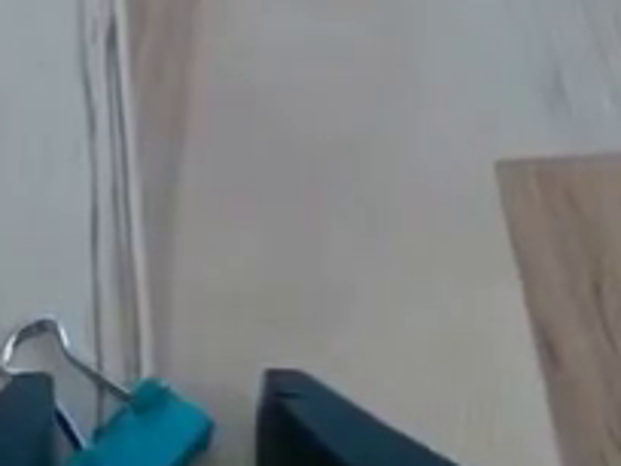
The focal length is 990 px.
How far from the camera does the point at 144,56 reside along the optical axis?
13.0 cm

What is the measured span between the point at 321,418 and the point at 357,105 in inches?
1.97

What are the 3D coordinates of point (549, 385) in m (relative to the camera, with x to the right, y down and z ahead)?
(0.026, 0.017, 0.121)

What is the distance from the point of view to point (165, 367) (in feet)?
0.378

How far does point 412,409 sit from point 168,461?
0.029 meters

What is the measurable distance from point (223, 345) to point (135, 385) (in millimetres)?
11

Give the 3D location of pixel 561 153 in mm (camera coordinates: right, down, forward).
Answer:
(30, -10, 133)

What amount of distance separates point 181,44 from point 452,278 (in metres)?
0.046

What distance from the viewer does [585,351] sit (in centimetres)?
12.4

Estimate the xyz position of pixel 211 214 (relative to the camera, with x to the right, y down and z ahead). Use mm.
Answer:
(-12, -2, 123)

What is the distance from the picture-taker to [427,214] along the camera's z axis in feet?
0.418

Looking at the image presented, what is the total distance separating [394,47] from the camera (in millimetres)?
136

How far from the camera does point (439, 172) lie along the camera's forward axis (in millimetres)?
130

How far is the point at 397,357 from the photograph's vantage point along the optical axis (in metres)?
0.120

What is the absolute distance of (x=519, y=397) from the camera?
0.395ft

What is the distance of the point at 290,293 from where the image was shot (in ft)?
0.396

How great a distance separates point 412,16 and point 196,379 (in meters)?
0.057
